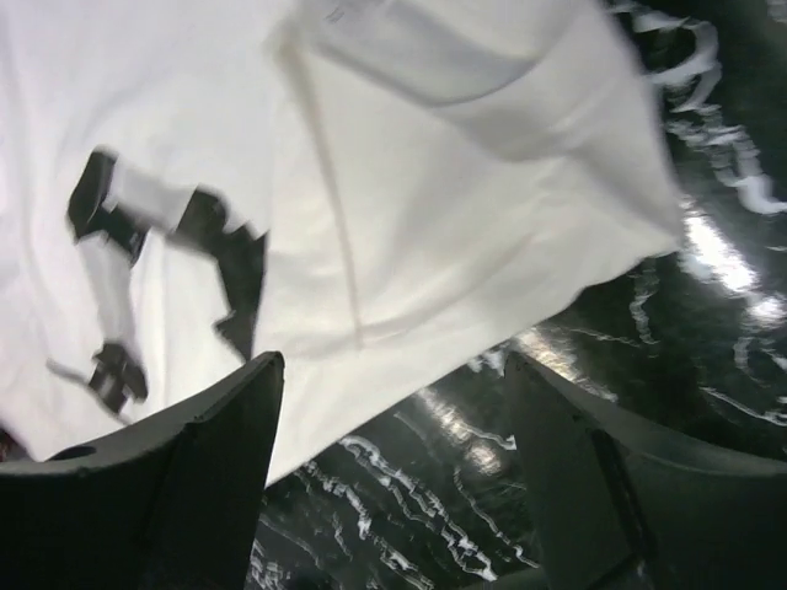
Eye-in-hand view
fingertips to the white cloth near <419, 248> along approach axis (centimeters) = 9.4
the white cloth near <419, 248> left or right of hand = right
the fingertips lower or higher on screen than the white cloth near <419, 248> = lower
